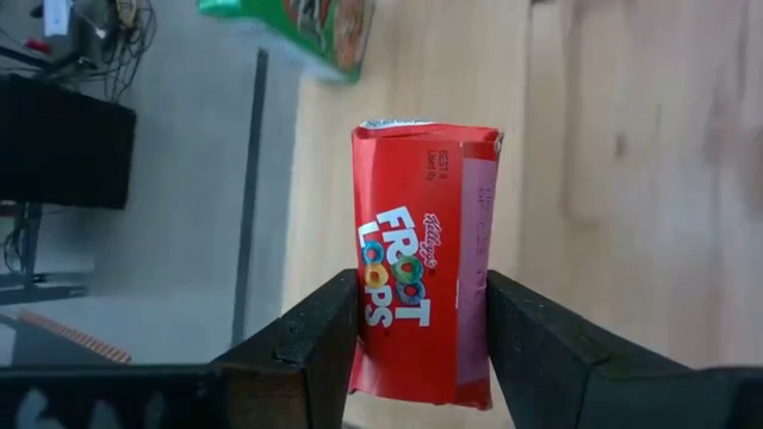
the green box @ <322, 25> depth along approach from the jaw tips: 201 mm
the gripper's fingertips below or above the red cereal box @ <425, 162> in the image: below
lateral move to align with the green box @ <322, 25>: left 54 mm
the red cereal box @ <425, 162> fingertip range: 36 mm
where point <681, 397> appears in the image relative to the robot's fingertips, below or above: below
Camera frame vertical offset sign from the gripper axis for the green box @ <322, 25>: up
